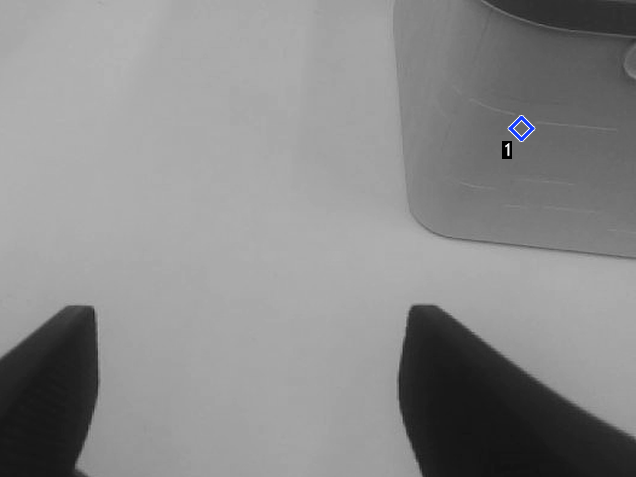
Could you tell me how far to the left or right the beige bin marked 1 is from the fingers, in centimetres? Should be 16.2 cm to the right.
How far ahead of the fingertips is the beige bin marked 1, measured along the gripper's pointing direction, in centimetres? Around 23.7 cm forward.
